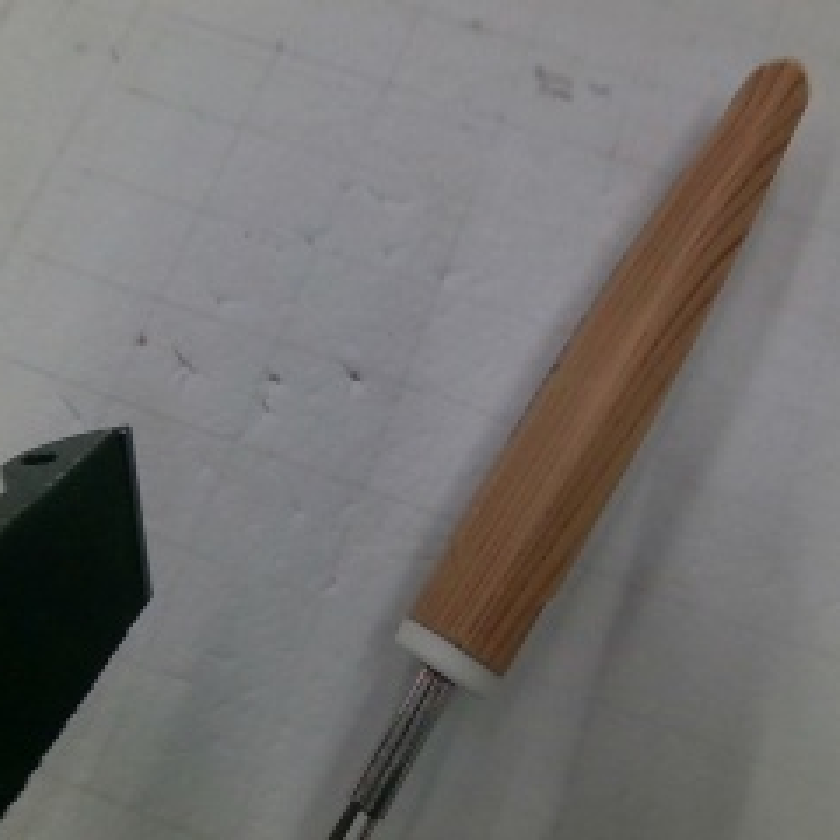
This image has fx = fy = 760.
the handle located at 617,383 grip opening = 1.7 cm
